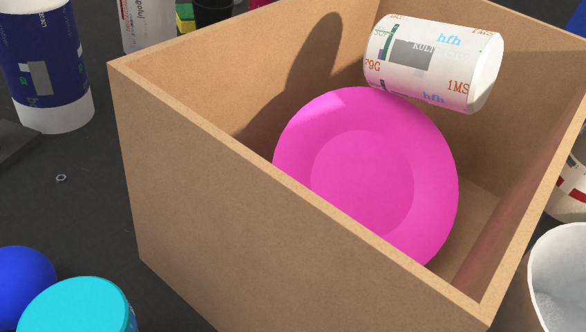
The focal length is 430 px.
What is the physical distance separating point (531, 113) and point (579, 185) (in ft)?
0.374

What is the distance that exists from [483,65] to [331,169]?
166 millimetres

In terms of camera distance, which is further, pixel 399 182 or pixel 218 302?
pixel 399 182

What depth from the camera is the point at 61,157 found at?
0.505m

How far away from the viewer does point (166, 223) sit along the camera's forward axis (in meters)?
0.337

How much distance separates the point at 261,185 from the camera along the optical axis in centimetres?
23.1

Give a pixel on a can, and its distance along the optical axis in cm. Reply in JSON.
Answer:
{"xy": [433, 61], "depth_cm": 37.3}

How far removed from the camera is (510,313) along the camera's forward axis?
0.343 metres

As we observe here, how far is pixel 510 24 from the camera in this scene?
457mm

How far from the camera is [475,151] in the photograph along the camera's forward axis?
552 millimetres

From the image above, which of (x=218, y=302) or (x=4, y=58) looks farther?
(x=4, y=58)

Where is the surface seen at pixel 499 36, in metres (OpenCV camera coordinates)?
(0.179, -0.112, 0.370)

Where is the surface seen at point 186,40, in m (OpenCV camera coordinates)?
(-0.077, -0.091, 0.309)

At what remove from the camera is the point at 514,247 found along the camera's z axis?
211 mm

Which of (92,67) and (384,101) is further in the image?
(92,67)

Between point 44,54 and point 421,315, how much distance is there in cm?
46.2

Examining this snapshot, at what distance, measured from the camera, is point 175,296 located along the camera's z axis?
400 mm

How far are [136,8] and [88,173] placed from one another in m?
0.223

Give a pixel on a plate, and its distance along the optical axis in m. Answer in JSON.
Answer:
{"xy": [375, 165], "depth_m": 0.441}
